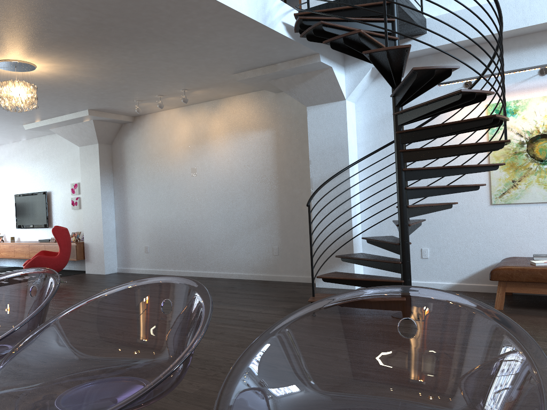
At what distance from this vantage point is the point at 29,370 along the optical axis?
1.13m

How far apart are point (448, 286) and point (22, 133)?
9.03 m

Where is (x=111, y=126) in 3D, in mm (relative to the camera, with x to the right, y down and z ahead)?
(-3099, -1496, 9056)

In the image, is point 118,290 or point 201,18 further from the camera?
point 201,18

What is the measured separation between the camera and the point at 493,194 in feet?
18.5

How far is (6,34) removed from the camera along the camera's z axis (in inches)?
183

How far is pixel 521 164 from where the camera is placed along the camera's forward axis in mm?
5485

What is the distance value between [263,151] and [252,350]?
21.7ft

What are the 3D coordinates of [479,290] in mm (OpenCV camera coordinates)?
(2508, 1038, 5769)

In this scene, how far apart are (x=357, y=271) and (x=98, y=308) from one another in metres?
5.42

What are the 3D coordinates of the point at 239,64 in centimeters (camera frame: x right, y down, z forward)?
(-43, -178, 603)

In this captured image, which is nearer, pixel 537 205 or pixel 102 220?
pixel 537 205

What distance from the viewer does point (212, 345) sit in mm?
4111

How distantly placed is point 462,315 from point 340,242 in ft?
18.4

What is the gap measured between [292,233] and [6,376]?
6179mm

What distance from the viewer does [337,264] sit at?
648 cm

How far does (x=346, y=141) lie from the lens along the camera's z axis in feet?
20.8

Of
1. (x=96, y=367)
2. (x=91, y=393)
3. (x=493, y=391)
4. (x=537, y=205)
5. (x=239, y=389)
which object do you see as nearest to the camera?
(x=493, y=391)

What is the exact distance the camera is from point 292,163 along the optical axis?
716 centimetres

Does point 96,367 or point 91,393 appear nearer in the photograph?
point 91,393

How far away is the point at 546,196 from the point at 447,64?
77.1 inches

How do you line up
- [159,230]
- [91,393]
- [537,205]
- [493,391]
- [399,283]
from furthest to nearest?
[159,230]
[537,205]
[399,283]
[91,393]
[493,391]

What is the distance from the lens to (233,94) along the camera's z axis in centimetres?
762
